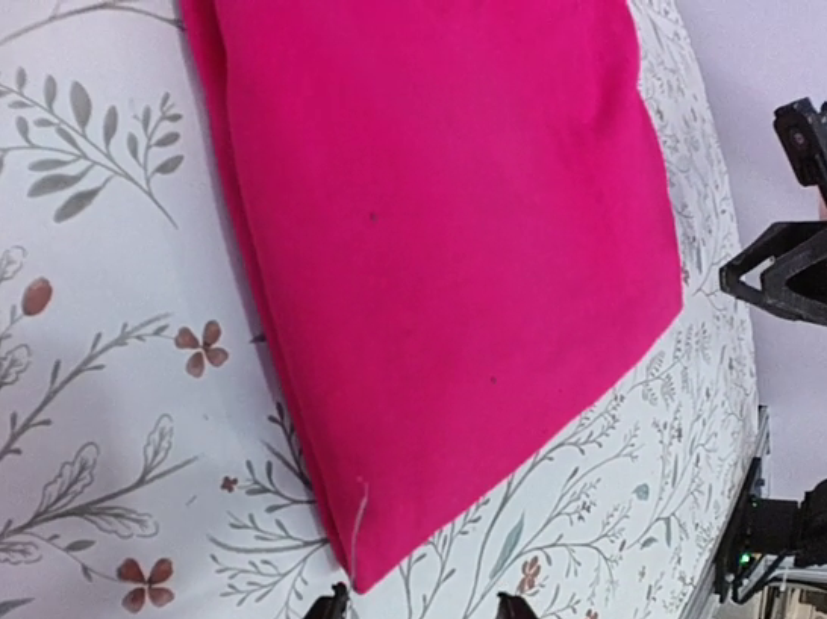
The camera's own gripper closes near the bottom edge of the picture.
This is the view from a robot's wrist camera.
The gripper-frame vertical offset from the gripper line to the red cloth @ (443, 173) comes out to 3 inches up.
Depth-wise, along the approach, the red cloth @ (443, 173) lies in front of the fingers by 4 inches.
